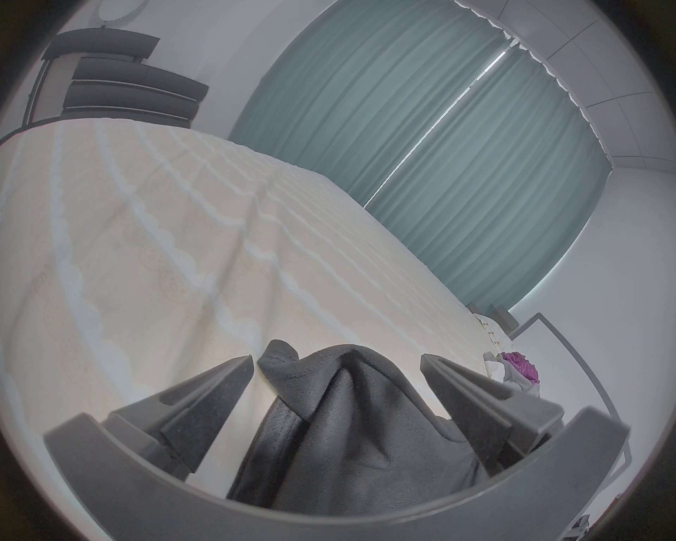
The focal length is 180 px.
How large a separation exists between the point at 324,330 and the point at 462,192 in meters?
1.543

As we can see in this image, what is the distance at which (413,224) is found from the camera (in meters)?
1.359

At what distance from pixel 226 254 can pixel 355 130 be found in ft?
5.069

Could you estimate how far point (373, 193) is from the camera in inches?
53.49

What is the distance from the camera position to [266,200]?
27.0 cm

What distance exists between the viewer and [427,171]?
1.190 metres

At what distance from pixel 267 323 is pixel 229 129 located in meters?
2.256

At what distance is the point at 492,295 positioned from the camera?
1.357m

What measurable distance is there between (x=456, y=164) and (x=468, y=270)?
86.5 centimetres

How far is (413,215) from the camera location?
1.333m

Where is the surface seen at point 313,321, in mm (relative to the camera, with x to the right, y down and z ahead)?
(-21, 45, 159)

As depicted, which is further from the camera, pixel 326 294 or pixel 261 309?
pixel 326 294

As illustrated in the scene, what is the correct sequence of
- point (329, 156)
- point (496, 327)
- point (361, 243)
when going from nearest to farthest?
point (361, 243) < point (496, 327) < point (329, 156)

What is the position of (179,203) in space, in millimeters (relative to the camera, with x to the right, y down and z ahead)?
(-159, -67, 141)

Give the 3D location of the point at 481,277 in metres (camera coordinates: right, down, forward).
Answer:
(1.249, 0.057, 1.336)

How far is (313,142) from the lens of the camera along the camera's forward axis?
4.372 ft

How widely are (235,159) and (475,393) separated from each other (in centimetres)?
48.8

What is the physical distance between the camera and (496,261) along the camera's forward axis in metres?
1.252

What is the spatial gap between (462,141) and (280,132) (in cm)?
152.2

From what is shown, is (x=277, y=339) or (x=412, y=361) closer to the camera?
(x=277, y=339)

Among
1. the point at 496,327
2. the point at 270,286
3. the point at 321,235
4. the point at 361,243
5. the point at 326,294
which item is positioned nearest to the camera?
the point at 270,286

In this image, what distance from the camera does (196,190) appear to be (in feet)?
0.563

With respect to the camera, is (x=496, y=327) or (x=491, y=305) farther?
(x=491, y=305)
